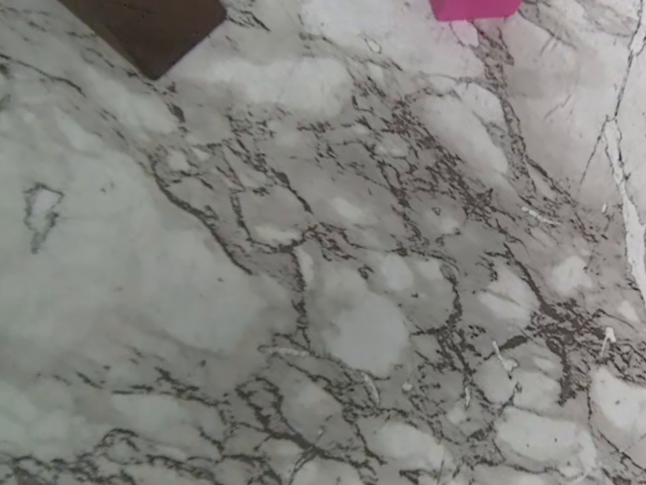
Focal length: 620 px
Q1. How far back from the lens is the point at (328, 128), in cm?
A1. Roughly 19.0 centimetres from the viewpoint.

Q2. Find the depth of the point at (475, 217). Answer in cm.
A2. The camera is 18.8 centimetres from the point at (475, 217).

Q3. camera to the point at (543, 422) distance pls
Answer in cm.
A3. 17.2 centimetres from the camera.

